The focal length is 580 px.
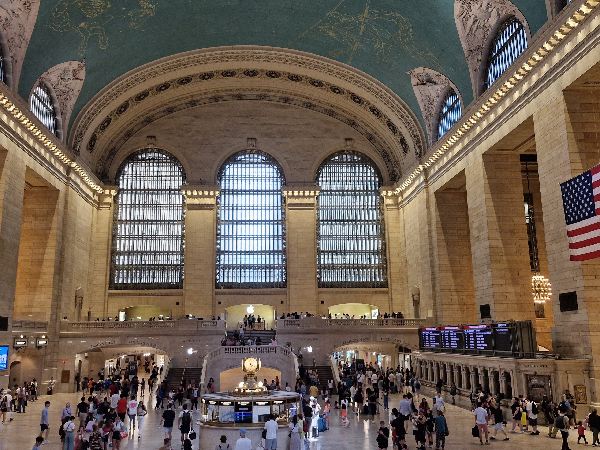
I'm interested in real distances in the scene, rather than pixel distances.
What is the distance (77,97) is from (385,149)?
1943 centimetres

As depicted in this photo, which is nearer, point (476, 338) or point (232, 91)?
point (476, 338)

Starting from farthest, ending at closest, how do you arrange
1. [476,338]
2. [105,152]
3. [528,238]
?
[105,152]
[528,238]
[476,338]

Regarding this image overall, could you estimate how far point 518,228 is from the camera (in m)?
23.4

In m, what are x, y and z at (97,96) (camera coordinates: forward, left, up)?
(31.00, 10.98, 6.98)

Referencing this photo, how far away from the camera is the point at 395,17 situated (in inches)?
1014

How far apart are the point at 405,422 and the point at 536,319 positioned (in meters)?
16.2

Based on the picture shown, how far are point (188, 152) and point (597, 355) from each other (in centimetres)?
2773

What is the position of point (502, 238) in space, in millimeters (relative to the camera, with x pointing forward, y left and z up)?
(23342, -8036, -518)

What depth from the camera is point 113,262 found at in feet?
120

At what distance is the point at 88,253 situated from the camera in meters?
34.7

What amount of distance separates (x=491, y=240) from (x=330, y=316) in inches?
554

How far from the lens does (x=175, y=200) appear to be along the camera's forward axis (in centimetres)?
3797

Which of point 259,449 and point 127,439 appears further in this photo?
point 127,439

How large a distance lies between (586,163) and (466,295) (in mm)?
13125

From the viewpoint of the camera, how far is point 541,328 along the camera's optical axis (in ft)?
101

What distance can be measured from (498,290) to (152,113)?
24.5 m

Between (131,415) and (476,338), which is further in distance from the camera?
(476,338)

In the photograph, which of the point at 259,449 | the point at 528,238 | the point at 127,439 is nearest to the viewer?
the point at 259,449

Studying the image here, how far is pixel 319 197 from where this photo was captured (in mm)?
38737

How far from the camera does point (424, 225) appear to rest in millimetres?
31830

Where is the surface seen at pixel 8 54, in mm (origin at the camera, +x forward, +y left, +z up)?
(22815, 11738, 6842)

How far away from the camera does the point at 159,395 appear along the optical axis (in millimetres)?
21493
